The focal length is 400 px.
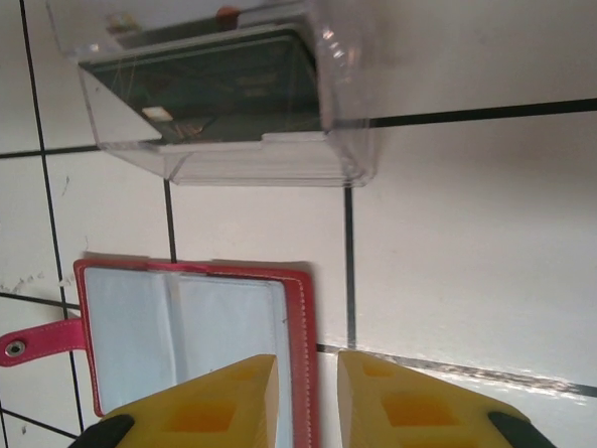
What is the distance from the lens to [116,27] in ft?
0.512

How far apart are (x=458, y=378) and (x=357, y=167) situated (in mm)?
95

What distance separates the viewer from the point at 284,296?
0.603 feet

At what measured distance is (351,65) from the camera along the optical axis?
0.160m

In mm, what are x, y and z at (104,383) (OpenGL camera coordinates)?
(-120, -98, -243)

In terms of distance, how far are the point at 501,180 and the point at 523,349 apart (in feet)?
0.211

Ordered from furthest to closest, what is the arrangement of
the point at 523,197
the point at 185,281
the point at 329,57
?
the point at 185,281
the point at 523,197
the point at 329,57

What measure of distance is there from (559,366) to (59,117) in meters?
0.282

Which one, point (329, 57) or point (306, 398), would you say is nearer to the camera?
point (329, 57)

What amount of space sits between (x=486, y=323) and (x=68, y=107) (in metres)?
0.247

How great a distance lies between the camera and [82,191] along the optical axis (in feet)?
0.783

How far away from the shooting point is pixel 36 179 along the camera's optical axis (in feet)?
0.839

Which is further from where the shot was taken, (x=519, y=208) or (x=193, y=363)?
(x=193, y=363)

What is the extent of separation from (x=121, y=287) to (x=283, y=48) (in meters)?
0.168

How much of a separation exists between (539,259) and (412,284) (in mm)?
47

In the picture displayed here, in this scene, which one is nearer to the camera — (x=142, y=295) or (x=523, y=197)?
(x=523, y=197)

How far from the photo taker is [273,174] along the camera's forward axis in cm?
18.1

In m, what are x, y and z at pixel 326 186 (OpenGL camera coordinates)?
(0.012, 0.016, -0.172)

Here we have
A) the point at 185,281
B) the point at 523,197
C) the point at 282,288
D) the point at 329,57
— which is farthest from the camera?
the point at 185,281

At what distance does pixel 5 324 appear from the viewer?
29.7cm

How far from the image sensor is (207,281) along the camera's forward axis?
0.649 feet

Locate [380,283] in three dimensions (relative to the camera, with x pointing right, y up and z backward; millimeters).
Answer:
(34, -25, -168)

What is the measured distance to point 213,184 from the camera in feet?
0.641
